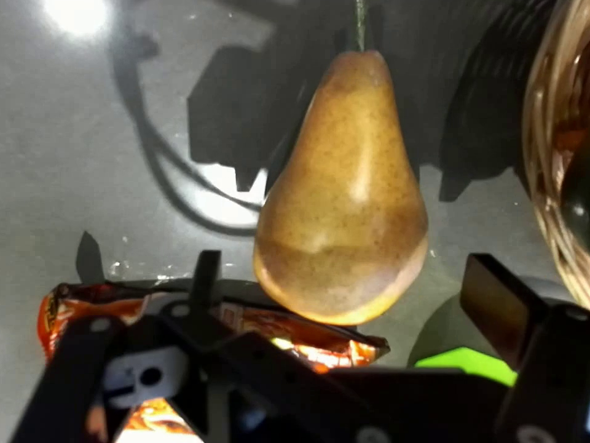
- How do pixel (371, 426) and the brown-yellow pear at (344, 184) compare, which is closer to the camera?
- Pixel (371, 426)
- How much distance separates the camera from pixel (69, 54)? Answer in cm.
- 19.2cm
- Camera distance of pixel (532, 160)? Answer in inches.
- 6.2in
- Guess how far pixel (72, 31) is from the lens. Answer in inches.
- 7.4in
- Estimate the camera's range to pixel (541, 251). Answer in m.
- 0.233m
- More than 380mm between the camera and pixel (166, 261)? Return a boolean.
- False
